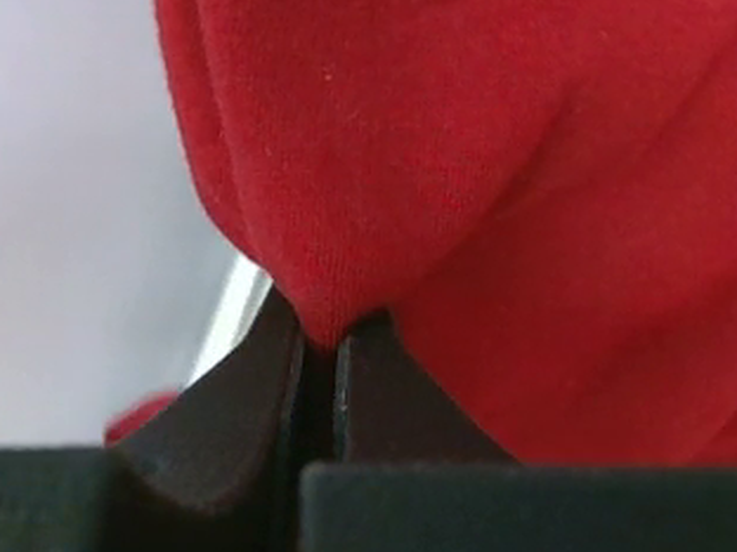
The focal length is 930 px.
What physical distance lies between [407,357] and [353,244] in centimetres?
1.5

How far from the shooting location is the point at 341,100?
11.6cm

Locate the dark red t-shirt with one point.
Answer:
(650,71)

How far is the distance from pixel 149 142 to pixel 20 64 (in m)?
0.063

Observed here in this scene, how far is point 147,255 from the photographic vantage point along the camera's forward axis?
32.7cm

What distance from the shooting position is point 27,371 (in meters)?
0.301

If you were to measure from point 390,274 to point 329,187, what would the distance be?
0.013 meters

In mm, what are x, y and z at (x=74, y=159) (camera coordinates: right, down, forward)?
(-89, -36, 278)

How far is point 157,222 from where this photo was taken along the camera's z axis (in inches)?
12.73

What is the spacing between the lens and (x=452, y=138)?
0.399 ft

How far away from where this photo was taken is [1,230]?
0.266 meters

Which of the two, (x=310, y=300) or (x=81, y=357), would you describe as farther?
(x=81, y=357)

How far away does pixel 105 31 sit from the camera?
0.266 m

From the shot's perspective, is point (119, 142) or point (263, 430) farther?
point (119, 142)

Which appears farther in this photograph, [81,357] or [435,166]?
[81,357]

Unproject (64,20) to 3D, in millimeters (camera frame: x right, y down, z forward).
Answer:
(-85, -71, 252)

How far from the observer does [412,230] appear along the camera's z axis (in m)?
0.117

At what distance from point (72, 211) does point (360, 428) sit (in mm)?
225
